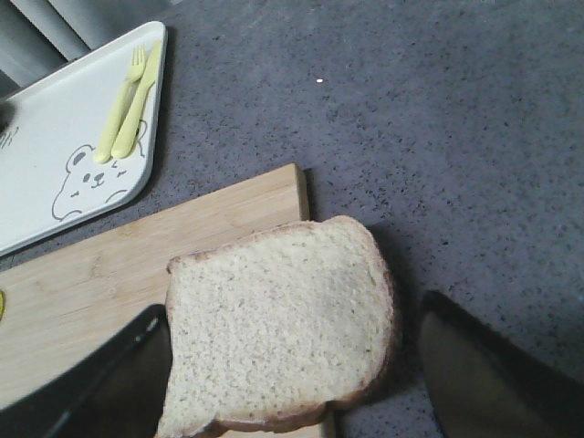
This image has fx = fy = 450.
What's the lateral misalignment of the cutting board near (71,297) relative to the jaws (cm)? 17.0 centimeters left, more or less.
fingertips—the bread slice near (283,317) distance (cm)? 12.2 centimeters away.
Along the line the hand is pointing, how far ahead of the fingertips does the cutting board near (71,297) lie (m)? 0.199 meters or so.
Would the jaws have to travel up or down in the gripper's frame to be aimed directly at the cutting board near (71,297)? Go down.
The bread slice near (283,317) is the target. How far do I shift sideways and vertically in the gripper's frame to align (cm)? It's 0.7 centimeters left and 6.5 centimeters down.
